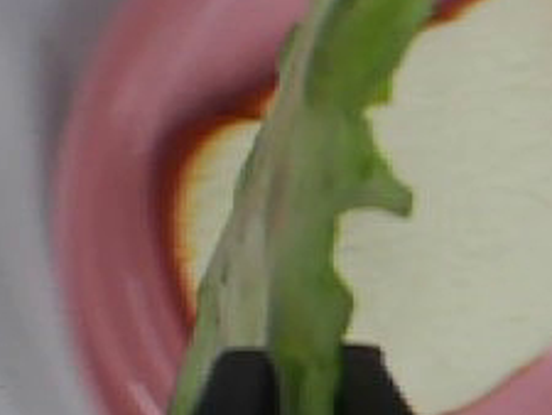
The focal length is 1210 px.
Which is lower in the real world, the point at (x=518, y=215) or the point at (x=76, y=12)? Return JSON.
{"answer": "point at (x=76, y=12)"}

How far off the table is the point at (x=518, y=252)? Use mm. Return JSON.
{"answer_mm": 28}

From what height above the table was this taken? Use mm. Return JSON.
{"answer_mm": 330}

